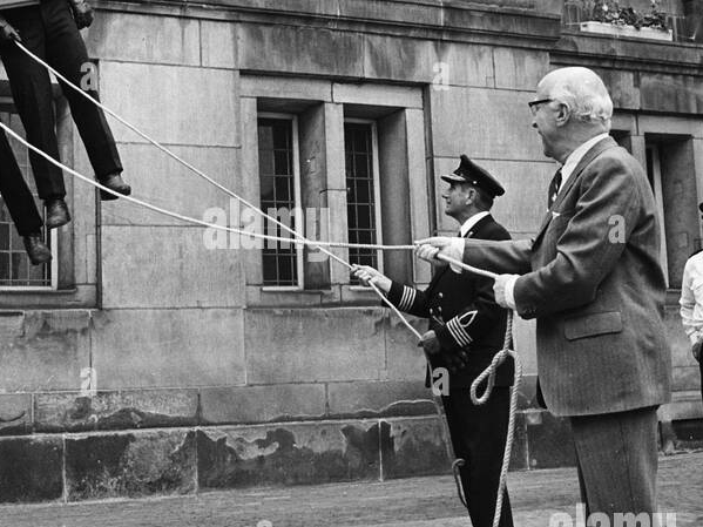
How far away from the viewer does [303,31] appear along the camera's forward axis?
1186cm

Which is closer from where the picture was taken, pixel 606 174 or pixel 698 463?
pixel 606 174

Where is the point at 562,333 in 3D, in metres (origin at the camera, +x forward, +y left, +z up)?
(3.99, -0.79, -0.27)

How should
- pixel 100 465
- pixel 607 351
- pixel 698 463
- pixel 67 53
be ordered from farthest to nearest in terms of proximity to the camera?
pixel 698 463
pixel 100 465
pixel 67 53
pixel 607 351

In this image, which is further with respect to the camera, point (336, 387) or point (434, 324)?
point (336, 387)

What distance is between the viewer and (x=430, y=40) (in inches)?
494

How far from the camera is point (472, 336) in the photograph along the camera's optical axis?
5999 millimetres

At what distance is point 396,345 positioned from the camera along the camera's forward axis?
39.3ft

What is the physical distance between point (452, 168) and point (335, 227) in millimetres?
1578

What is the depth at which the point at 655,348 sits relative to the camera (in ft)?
12.9

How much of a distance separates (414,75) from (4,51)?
765 cm

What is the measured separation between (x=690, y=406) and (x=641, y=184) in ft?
35.2

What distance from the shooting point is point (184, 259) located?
11.0 meters

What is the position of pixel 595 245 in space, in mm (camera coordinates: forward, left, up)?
(3801, -864, 61)

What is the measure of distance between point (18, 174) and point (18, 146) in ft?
17.8

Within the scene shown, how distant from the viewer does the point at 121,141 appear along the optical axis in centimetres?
1066

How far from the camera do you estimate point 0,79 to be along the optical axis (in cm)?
1044

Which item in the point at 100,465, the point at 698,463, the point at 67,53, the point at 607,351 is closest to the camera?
the point at 607,351

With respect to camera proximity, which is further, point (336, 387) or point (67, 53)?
point (336, 387)

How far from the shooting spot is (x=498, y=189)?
20.1ft

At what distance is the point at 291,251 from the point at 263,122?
61.4 inches

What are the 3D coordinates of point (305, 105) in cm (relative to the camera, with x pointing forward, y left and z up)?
(1204, 54, 182)

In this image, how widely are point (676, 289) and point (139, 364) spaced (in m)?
7.73
